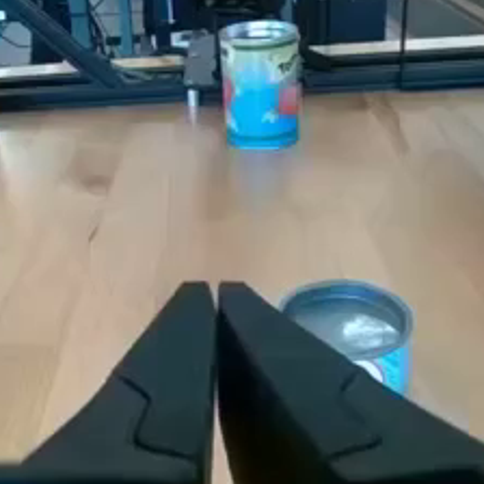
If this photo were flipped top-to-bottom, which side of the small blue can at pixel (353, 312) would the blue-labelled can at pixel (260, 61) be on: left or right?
left
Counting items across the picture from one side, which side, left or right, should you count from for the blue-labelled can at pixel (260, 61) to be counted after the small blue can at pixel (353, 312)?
right
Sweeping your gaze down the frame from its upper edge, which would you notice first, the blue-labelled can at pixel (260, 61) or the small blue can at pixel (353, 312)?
the blue-labelled can
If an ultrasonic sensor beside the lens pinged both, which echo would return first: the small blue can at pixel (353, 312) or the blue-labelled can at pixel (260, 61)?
the small blue can
